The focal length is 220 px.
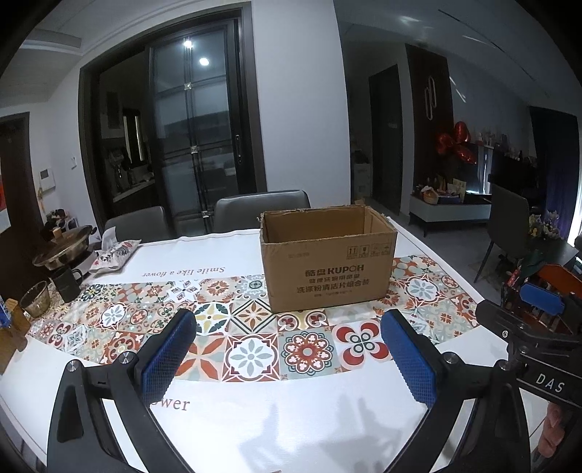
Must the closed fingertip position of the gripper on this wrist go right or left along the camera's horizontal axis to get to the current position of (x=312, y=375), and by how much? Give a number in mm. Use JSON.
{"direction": "right", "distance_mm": 36}

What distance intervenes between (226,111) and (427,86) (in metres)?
2.222

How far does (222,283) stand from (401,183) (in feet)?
9.169

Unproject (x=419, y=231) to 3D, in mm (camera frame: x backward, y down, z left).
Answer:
(-2280, -186, -1527)

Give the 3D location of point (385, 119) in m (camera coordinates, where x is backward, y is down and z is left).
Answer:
(-2.634, -1.862, -1.414)

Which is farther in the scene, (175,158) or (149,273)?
(175,158)

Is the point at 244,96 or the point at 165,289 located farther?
the point at 244,96

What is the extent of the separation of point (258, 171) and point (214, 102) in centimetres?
62.0

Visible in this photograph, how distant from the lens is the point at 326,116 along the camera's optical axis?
4.215ft

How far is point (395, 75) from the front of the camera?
196.6cm

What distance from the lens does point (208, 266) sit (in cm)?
58.5

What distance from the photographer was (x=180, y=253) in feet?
2.214

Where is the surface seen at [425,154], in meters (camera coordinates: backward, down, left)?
(-2.094, -1.089, -1.604)

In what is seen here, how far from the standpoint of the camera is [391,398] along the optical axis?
23.0cm

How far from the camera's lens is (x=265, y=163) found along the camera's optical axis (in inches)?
55.18

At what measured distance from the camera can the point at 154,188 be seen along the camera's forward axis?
2.447 metres

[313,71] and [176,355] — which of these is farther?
[313,71]

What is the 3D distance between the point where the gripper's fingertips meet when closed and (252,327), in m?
0.282

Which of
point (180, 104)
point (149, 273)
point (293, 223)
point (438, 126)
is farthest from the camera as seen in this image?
point (438, 126)

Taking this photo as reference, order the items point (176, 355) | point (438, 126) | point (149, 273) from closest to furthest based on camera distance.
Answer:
1. point (176, 355)
2. point (149, 273)
3. point (438, 126)

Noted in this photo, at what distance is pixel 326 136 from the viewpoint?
1347mm

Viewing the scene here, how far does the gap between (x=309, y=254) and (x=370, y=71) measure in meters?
3.789

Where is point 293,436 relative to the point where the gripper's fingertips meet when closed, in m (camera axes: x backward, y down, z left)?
(-0.073, 0.198, -0.006)

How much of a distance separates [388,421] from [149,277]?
65.3 centimetres

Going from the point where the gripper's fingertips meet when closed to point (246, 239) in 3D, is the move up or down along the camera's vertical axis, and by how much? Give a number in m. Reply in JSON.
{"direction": "up", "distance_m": 0.062}

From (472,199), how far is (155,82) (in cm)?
353.6

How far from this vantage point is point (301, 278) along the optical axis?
0.371m
